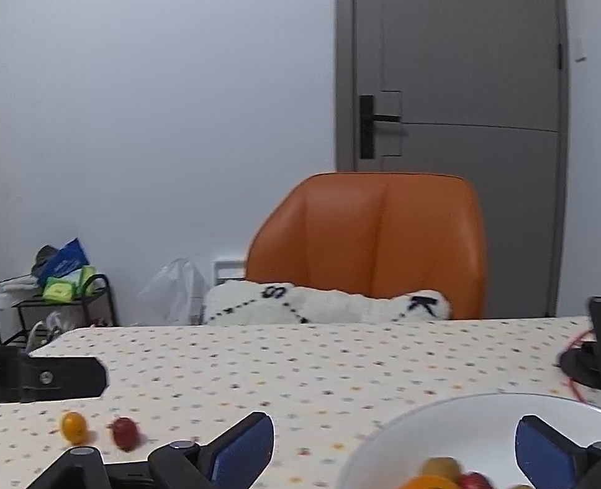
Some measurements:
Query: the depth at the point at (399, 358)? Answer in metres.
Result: Maybe 0.445 metres.
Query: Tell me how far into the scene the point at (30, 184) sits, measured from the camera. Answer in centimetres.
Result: Around 192.7 centimetres.
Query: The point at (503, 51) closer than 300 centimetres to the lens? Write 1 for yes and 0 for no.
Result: 1
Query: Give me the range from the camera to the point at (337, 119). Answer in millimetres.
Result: Estimated at 1673 millimetres.
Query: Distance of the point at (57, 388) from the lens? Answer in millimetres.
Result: Roughly 155 millimetres.
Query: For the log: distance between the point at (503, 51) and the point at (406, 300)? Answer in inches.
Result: About 50.5 inches apart.
